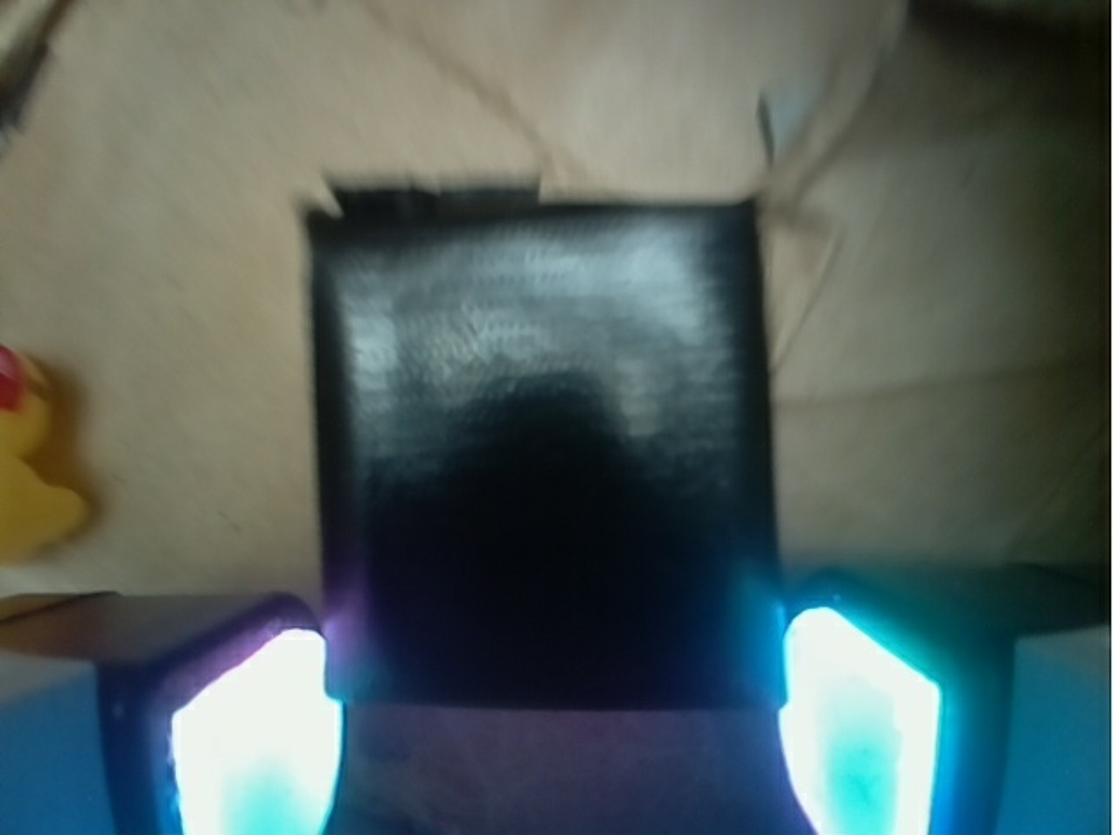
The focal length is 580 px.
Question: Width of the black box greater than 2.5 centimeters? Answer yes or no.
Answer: yes

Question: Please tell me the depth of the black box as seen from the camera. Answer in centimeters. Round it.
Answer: around 8 centimeters

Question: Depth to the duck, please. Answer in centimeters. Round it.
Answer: around 8 centimeters

